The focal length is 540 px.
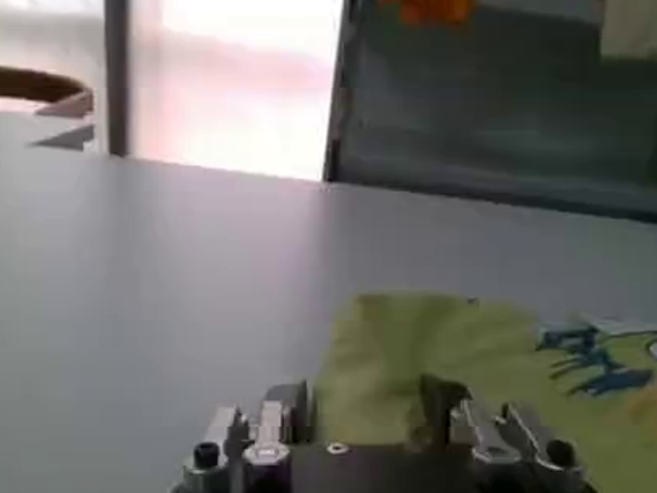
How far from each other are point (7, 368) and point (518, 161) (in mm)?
1288

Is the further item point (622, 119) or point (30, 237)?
point (622, 119)

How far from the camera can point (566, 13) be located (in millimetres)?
1082

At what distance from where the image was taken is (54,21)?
66.60 inches

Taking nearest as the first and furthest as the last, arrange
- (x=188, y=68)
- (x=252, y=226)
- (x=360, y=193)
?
(x=252, y=226) < (x=360, y=193) < (x=188, y=68)

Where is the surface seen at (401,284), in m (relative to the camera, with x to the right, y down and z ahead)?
(0.051, 0.027, 0.374)

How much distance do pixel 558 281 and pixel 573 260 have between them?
0.212 ft

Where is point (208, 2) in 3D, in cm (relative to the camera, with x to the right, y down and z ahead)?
(-35.8, -73.0, 162.5)

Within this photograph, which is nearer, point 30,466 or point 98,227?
point 30,466

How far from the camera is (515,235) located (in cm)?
51.7

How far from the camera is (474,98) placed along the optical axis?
146.8 centimetres

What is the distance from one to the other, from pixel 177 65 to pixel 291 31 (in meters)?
0.373

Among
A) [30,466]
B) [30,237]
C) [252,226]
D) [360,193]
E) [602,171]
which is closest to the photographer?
[30,466]

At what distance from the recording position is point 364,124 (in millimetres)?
1498

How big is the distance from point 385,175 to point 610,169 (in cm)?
66.3

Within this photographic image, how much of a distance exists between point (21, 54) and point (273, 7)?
0.829 metres

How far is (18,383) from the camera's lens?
0.736ft

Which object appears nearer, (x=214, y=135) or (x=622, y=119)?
(x=622, y=119)

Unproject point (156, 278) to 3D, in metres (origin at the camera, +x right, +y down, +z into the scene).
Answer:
(-0.108, 0.020, 0.336)

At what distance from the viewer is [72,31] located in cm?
170.0

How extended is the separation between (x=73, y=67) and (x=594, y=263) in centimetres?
174.5

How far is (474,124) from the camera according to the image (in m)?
1.493

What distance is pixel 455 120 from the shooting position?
4.889 feet
